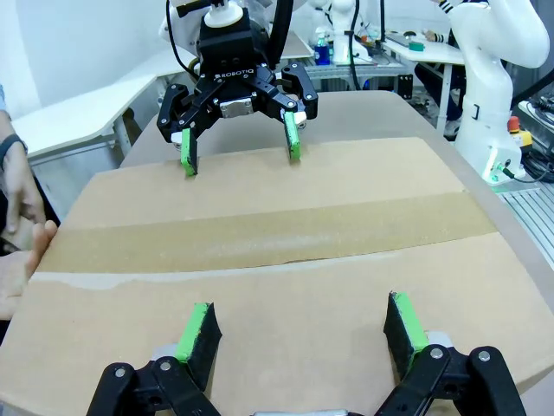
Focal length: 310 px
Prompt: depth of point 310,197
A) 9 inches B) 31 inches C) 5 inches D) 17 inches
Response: A

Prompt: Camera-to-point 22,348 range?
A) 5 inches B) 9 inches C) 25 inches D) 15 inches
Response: A

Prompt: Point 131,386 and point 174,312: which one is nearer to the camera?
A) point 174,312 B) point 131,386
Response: B

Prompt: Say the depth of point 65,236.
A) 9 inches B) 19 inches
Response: A

